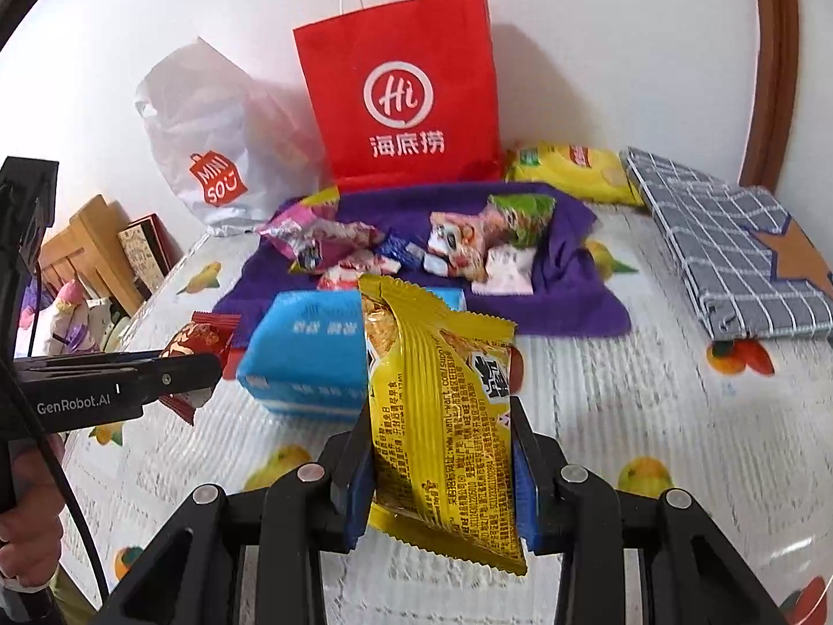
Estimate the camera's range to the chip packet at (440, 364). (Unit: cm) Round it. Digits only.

9

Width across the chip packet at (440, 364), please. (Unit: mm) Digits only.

36

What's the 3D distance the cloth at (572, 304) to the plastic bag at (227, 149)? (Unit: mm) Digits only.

452

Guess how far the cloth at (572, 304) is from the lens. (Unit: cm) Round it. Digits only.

27

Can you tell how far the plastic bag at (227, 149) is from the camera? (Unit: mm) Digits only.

374

